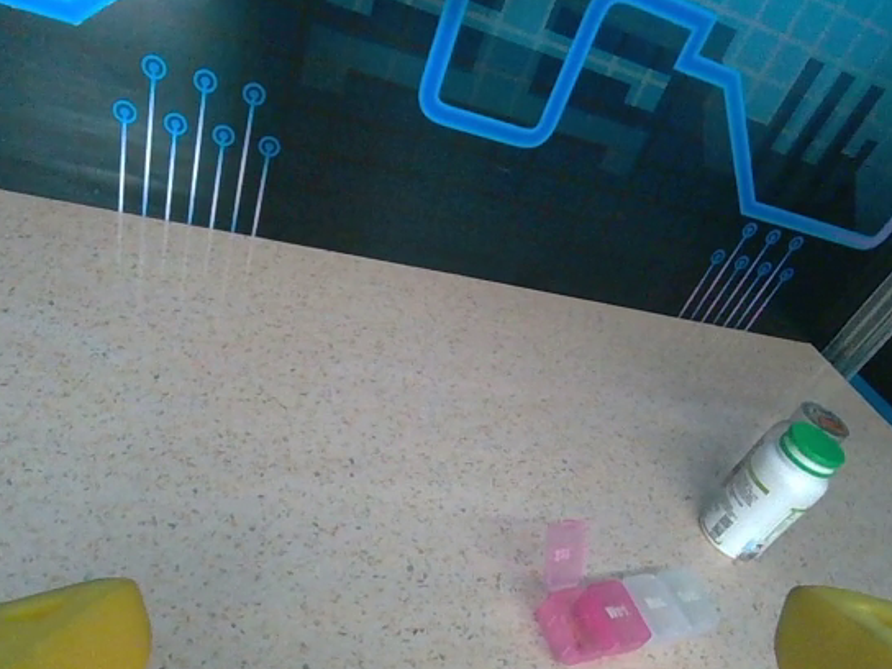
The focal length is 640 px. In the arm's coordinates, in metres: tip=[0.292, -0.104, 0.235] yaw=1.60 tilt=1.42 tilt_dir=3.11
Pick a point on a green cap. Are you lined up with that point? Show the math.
Green cap: pixel (805, 441)
Spot straight below the gripper: below the image
Offset right in the image ≈ 0.289 m
Offset up in the image ≈ 0.267 m
Image right, in the arm's axes = (cos(yaw), sin(yaw)) = (cos(1.60), sin(1.60)) = (-0.029, 1.000)
Image up, in the arm's axes = (-sin(yaw), cos(yaw)) = (-1.000, -0.029)
Move = offset right × image right + offset up × image up = 0.289 × (-0.029, 1.000) + 0.267 × (-1.000, -0.029) = (-0.275, 0.281) m
New position = tip + move = (0.292, -0.104) + (-0.275, 0.281) = (0.017, 0.177) m
Distance to move = √((-0.275)² + 0.281²) = 0.393 m
Lined up (within 0.02 m)? 0.393 ≥ 0.02, so no
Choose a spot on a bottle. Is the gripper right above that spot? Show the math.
Bottle: pixel (781, 479)
Spot straight below the gripper: below the image
Offset right in the image ≈ 0.285 m
Offset up in the image ≈ 0.255 m
Image right, in the arm's axes = (cos(yaw), sin(yaw)) = (cos(1.60), sin(1.60)) = (-0.029, 1.000)
Image up, in the arm's axes = (-sin(yaw), cos(yaw)) = (-1.000, -0.029)
Move = offset right × image right + offset up × image up = 0.285 × (-0.029, 1.000) + 0.255 × (-1.000, -0.029) = (-0.263, 0.278) m
New position = tip + move = (0.292, -0.104) + (-0.263, 0.278) = (0.029, 0.174) m
Distance to move = √((-0.263)² + 0.278²) = 0.383 m
Lined up (within 0.02 m)? 0.383 ≥ 0.02, so no
